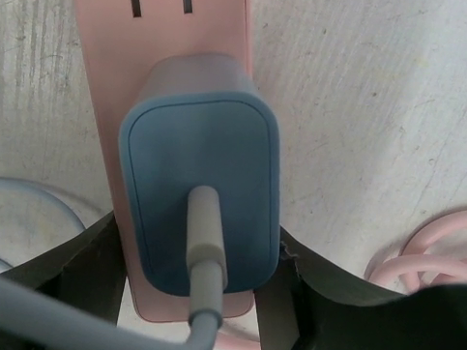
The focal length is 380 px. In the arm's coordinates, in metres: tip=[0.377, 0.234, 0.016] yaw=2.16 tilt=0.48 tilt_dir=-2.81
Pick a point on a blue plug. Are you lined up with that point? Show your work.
Blue plug: at (198, 177)
Where the gripper would land: (189, 210)
Gap right in the image: about -0.004 m
Gap up in the image: about 0.043 m
Image right, in the arm's axes = (cos(yaw), sin(yaw)) = (cos(2.16), sin(2.16)) = (-0.556, 0.831)
Image up, in the arm's axes = (-sin(yaw), cos(yaw)) = (-0.831, -0.556)
Move = gap right * image right + gap up * image up = -0.004 * (-0.556, 0.831) + 0.043 * (-0.831, -0.556) = (-0.034, -0.027) m
New position = tip + move = (0.377, 0.234) + (-0.034, -0.027) = (0.343, 0.207) m
Distance to move = sqrt((-0.034)^2 + (-0.027)^2) = 0.043 m
Lined up (within 0.02 m)? 0.043 >= 0.02, so no
